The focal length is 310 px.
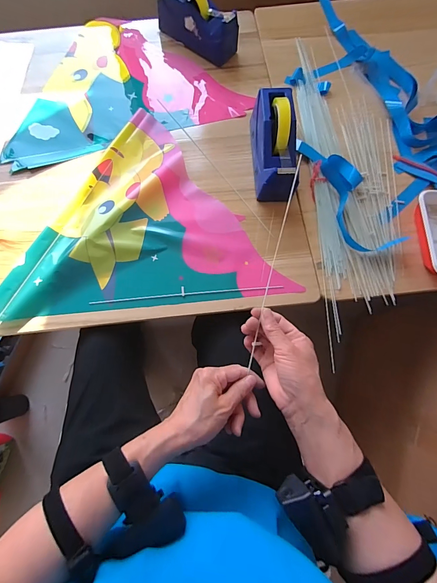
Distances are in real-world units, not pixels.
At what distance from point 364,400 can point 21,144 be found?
98.8 cm

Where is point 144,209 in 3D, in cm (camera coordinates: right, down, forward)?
(-14.9, -16.8, 58.5)

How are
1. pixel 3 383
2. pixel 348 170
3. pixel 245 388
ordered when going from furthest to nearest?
pixel 3 383, pixel 348 170, pixel 245 388

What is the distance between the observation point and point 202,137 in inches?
25.49

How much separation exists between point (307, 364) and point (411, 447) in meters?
0.456

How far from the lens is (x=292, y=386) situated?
0.365 metres

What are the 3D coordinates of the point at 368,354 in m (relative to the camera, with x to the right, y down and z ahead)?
(0.367, 0.146, 0.844)

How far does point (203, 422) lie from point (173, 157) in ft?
1.652

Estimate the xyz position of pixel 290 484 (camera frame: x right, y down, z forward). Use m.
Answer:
(0.067, 0.185, 0.339)

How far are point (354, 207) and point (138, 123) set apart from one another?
1.617 ft

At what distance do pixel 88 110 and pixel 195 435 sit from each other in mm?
695

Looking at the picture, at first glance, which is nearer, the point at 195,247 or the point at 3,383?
the point at 195,247

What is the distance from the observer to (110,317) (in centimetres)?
55.6

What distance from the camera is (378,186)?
63.8 centimetres

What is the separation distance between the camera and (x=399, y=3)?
96.0 cm

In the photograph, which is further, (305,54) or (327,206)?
(305,54)

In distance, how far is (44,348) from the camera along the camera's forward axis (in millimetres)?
989

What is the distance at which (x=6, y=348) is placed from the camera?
0.996 metres

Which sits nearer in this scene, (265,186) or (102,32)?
(265,186)

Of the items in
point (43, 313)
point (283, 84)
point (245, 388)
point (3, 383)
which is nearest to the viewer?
point (245, 388)

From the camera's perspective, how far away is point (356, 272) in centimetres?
60.2

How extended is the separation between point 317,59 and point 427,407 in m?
0.800

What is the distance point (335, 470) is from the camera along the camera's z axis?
34.7 cm
